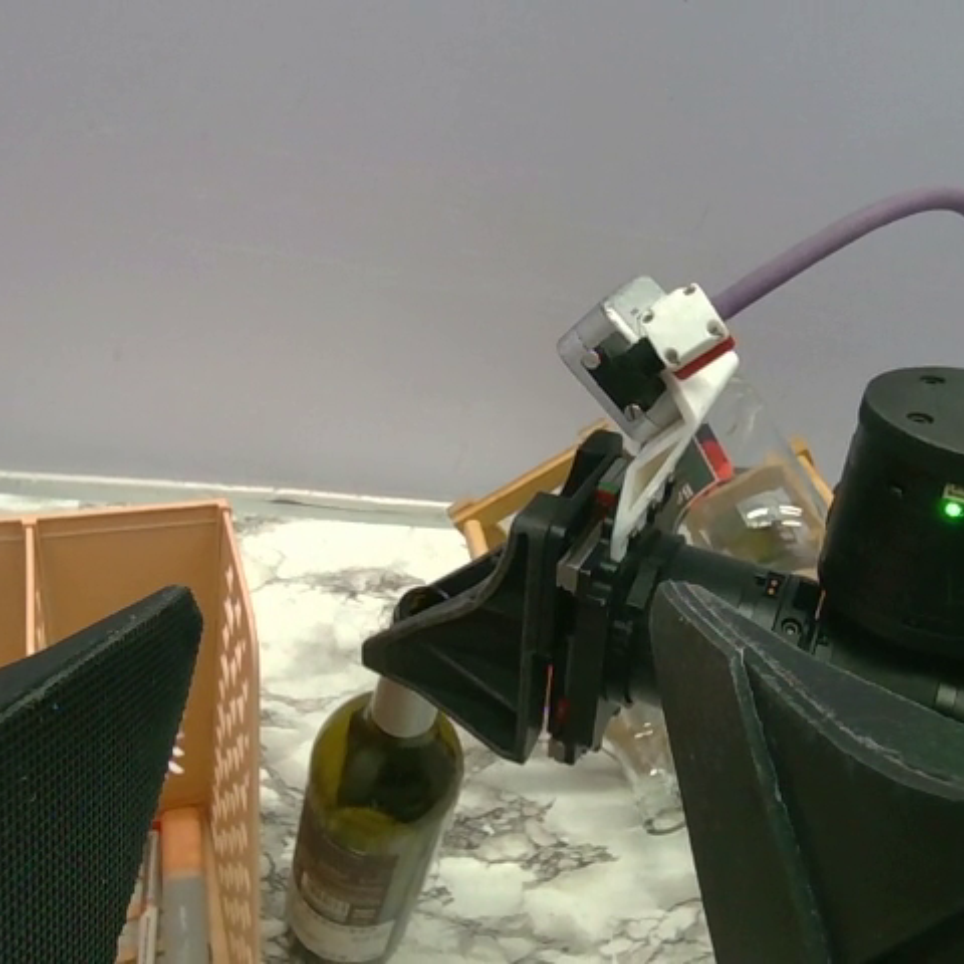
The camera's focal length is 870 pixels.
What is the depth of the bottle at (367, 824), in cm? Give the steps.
Physical size ≈ 6.8 cm
Edges: (301, 812), (441, 838)
Size in the image = sqrt((441 - 301)^2 + (838 - 812)^2) = 142 px
Distance = focal length * physical size / size in the image = 870 * 6.8 / 142 = 41.7 cm
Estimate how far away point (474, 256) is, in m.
0.69
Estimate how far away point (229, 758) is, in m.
0.43
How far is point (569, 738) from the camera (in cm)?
29.1
